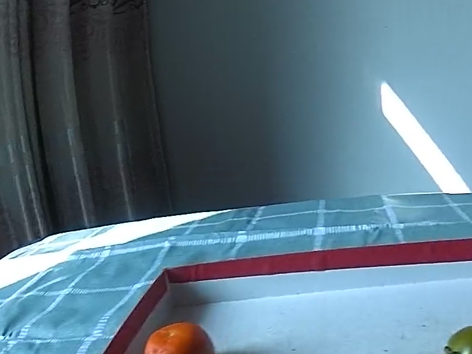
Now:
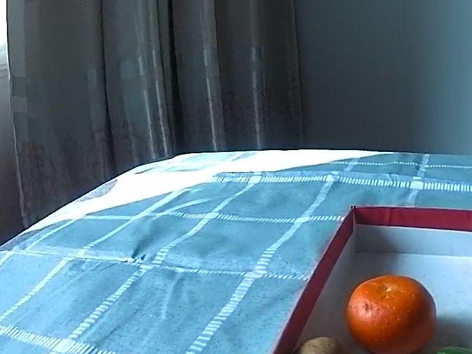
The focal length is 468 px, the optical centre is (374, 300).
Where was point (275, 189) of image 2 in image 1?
[121, 260]
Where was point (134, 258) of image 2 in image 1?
[4, 336]
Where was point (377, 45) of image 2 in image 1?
[229, 104]
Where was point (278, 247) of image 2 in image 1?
[114, 312]
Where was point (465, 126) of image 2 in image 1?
[319, 170]
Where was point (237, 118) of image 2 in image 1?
[106, 191]
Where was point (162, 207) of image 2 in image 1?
[29, 288]
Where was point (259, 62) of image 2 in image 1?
[121, 134]
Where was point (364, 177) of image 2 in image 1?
[197, 238]
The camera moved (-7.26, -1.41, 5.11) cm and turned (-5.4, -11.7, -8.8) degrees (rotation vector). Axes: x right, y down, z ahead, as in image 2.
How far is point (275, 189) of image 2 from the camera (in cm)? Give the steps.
Same point in image 1: (121, 260)
Lens distortion: too large to triangulate
Depth by eye ≈ 46.8 cm
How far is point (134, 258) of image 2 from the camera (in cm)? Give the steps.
Same point in image 1: (4, 336)
Lens distortion: too large to triangulate
Depth by eye ≈ 33.8 cm
